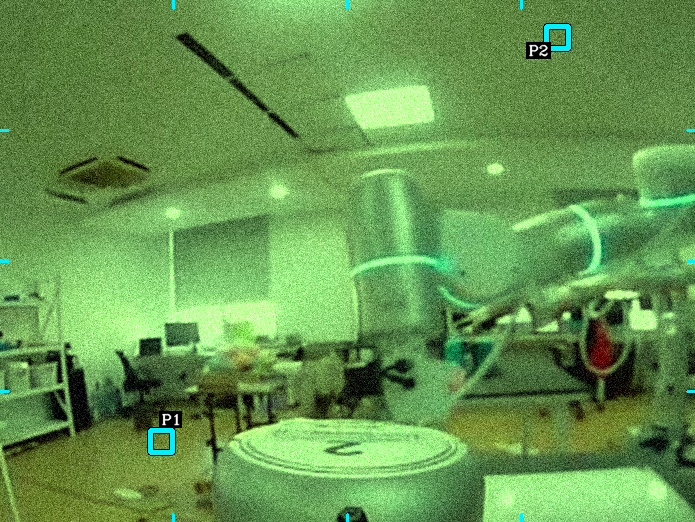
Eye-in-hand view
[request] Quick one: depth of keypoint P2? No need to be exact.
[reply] I'd say 2.3 m.
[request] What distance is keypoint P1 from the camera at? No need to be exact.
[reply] That's 3.7 m.
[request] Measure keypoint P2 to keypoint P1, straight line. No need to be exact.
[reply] About 4.5 m, straight-line.
